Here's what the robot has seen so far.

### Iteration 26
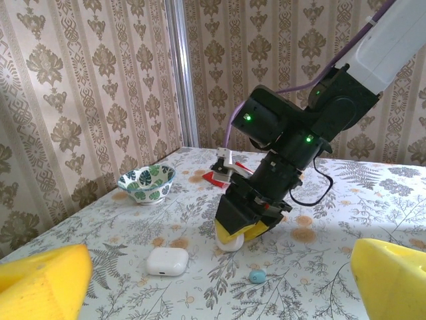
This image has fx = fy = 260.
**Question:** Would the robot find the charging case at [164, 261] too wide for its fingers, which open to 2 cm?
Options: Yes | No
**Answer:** Yes

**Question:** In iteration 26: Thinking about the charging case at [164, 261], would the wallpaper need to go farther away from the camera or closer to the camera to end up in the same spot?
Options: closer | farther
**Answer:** closer


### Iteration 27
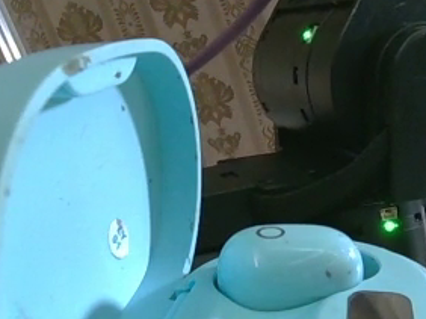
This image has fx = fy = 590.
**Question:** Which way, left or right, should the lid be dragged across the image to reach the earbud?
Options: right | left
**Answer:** right

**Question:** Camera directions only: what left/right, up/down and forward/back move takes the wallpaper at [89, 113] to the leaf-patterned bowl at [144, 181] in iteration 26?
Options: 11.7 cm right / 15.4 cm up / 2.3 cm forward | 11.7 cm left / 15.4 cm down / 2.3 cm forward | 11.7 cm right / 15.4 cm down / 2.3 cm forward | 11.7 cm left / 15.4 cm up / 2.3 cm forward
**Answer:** 11.7 cm right / 15.4 cm down / 2.3 cm forward

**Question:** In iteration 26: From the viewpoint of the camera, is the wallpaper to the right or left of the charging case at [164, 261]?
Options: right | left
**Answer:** left

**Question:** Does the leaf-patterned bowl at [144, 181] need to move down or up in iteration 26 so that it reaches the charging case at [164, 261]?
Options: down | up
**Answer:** down

